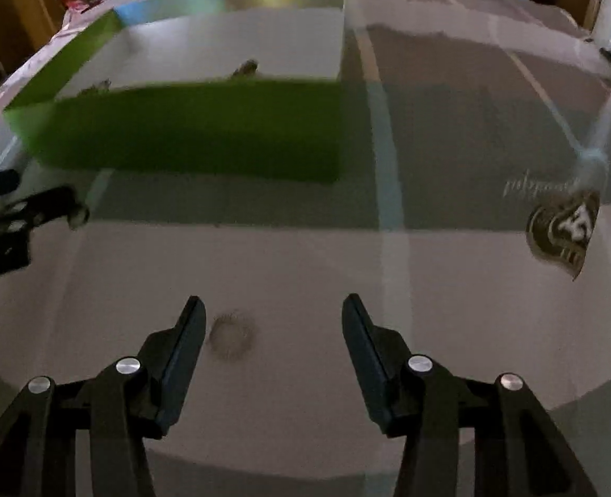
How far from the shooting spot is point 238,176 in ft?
0.684

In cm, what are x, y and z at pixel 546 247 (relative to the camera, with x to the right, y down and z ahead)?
(16.0, 0.4, 17.1)

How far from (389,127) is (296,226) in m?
0.112

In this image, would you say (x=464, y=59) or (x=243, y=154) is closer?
(x=243, y=154)

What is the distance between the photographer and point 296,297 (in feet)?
0.551

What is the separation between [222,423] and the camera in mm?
137

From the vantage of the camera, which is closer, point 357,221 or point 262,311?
point 262,311

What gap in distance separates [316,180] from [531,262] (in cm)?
15.2

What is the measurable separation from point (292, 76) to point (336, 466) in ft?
0.952

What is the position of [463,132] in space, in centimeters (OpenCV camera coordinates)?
(12.9, -8.9, 22.6)

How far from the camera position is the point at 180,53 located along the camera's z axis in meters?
0.296

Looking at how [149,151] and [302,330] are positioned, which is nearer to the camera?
[302,330]

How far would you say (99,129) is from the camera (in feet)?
0.581

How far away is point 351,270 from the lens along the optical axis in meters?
0.175

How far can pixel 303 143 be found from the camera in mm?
176

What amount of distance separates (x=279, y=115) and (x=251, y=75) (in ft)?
0.215

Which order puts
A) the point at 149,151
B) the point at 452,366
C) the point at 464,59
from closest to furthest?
the point at 452,366 < the point at 149,151 < the point at 464,59

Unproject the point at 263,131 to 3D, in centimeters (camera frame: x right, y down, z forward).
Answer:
(-2.3, -6.5, 17.1)

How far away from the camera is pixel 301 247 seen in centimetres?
18.3

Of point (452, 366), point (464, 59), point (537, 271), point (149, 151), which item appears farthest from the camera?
point (464, 59)

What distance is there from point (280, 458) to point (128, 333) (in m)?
0.105

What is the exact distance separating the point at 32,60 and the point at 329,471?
77.3 cm

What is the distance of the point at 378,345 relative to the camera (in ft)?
0.294
